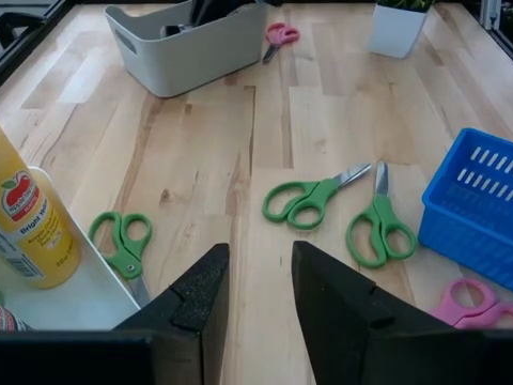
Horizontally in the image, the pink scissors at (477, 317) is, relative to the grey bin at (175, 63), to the right.
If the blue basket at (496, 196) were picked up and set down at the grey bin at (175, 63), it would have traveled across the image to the left.
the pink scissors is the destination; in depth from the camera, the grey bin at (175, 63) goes closer
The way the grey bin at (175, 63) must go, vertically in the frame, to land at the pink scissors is down.
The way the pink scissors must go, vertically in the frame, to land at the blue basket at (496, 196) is up.
